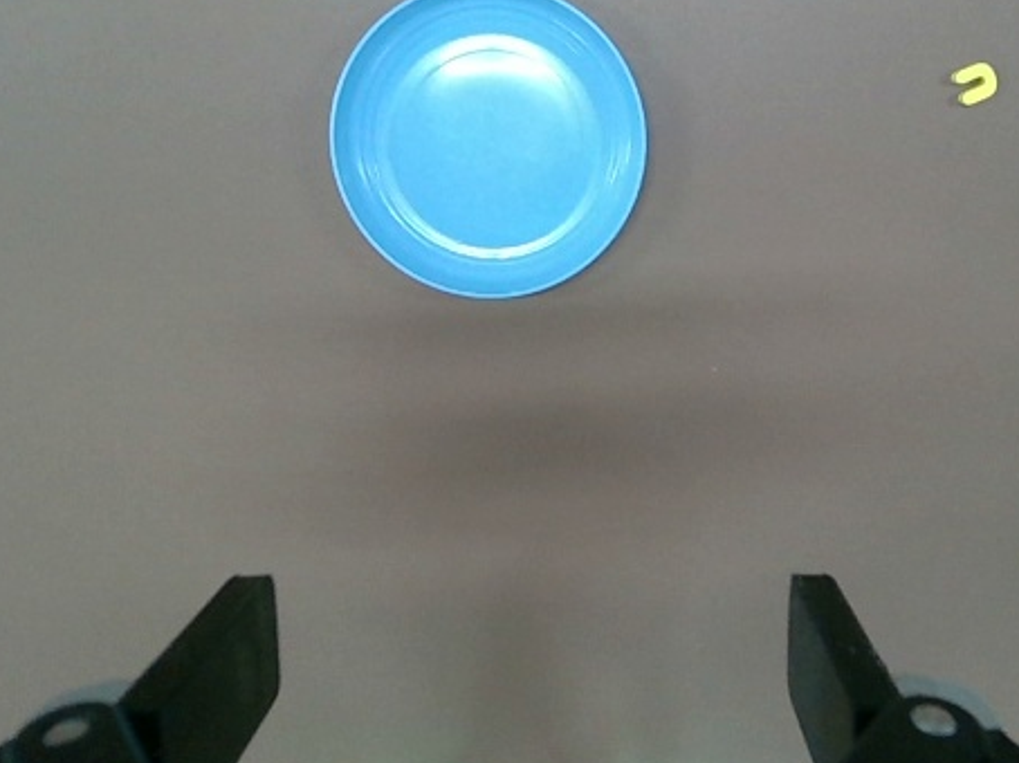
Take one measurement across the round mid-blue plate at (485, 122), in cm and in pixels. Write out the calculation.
True size ≈ 19.7 cm
Edges: (331, 139), (645, 139)
Apparent size = 645 - 331 = 314 px
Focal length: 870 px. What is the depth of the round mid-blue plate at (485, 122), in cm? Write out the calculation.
Distance = focal length · true size / apparent size = 870 · 19.7 / 314 = 54.6 cm
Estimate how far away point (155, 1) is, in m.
0.55
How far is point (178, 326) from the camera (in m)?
0.59
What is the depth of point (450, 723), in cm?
64.7
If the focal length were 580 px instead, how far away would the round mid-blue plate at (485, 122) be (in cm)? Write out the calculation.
Distance = focal length · true size / apparent size = 580 · 19.7 / 314 = 36.4 cm
